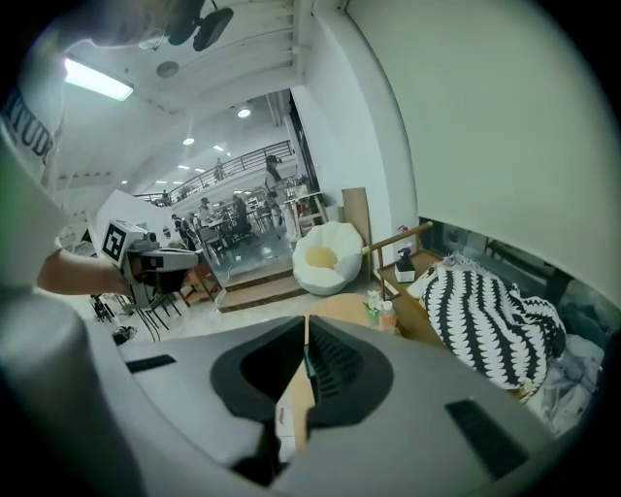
Estimate the real-world distance between the point at (421, 203) and the point at (348, 265). Answer: 2.7ft
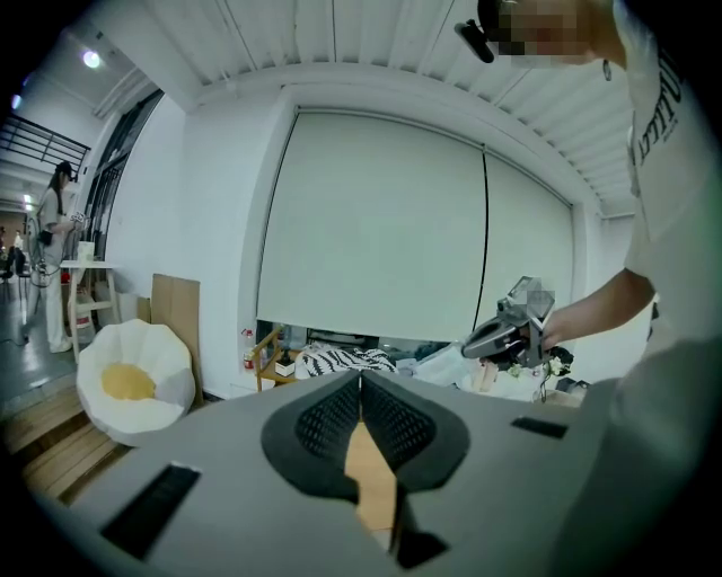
Estimate the real-world distance between the point at (508, 337) and the point at (246, 223). Answer: 4.3ft
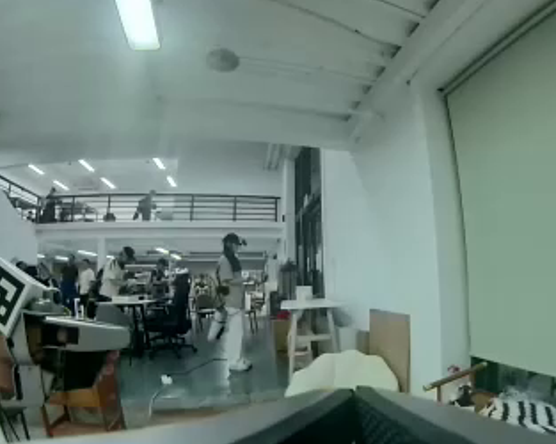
Estimate the real-world distance between the point at (405, 41) and the point at (388, 121). Answer: 2.2ft
